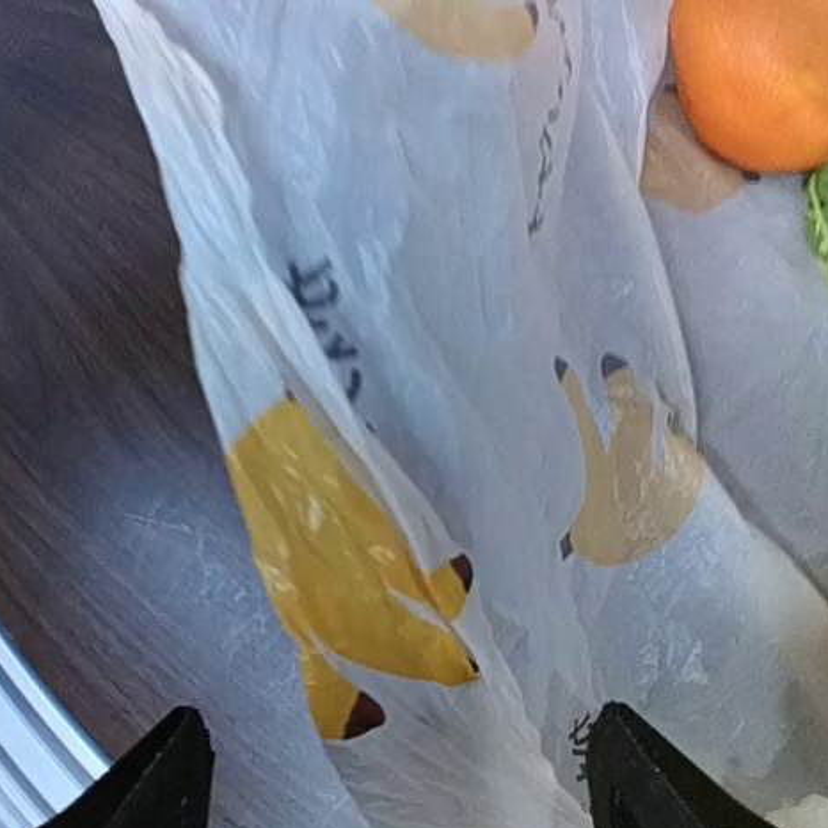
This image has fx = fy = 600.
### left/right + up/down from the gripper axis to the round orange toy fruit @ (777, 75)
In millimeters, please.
It's 110 millimeters to the right and 127 millimeters up.

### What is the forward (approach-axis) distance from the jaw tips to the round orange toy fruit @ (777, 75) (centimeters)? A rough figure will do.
Close to 10 centimeters.

